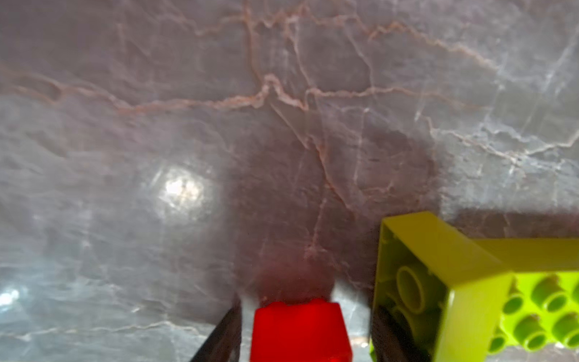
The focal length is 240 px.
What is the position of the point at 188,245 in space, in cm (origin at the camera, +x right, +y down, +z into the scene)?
(-3.3, 2.0, 8.5)

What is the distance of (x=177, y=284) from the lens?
9.1 centimetres

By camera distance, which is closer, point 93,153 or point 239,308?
point 93,153

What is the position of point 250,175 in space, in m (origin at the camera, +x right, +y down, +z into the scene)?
(-0.012, -0.002, 0.078)

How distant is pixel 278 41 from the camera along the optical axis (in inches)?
2.56

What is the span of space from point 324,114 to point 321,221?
3.4 centimetres

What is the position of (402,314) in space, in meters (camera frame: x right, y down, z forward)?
(0.037, 0.041, 0.077)

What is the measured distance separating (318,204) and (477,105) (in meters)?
0.058

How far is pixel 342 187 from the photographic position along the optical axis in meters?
0.080

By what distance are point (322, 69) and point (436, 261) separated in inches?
2.23

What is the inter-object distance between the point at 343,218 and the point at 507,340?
6.6 cm

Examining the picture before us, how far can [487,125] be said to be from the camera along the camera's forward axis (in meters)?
0.074

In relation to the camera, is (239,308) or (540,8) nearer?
(540,8)

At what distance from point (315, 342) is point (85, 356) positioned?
0.298 ft

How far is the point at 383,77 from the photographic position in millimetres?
69

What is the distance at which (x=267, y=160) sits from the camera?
0.250 ft

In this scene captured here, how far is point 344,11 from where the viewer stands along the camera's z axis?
6.3cm

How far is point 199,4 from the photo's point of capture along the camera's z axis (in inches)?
2.44

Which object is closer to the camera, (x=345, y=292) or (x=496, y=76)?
(x=496, y=76)

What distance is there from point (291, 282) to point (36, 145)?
0.086 metres

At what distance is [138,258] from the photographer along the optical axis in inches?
3.40
